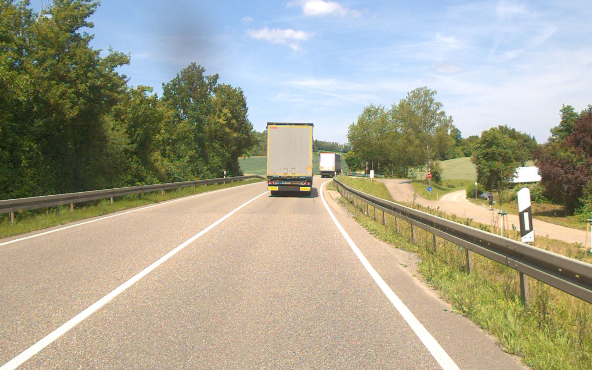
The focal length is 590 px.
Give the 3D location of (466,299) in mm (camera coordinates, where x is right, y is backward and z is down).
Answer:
(1873, -6556, 1198)

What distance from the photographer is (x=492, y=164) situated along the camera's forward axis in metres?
73.4

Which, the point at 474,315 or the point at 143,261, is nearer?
the point at 474,315

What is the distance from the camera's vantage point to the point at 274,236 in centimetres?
1376

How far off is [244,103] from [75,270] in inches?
2375

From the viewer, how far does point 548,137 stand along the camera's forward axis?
6439 cm

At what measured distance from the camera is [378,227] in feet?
51.1

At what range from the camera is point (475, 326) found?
609 centimetres

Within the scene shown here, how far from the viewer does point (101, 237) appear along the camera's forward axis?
44.0ft

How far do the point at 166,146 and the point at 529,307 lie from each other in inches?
1784

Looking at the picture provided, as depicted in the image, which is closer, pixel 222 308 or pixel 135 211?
pixel 222 308

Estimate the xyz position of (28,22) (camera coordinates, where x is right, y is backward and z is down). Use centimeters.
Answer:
(-1023, -2255, -590)

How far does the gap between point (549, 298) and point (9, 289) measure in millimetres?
6432

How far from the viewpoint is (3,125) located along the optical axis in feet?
67.6

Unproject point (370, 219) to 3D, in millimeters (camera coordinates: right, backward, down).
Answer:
(2230, -17864, 982)

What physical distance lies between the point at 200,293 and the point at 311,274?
1.98 metres

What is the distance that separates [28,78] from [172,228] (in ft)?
31.9

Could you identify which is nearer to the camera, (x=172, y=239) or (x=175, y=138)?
(x=172, y=239)

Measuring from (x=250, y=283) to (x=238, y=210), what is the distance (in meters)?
14.6

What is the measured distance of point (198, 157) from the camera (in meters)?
56.6

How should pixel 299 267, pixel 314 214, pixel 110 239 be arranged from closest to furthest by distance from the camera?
pixel 299 267
pixel 110 239
pixel 314 214

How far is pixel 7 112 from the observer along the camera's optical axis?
21.3 m

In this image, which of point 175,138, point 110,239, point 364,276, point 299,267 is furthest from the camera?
point 175,138
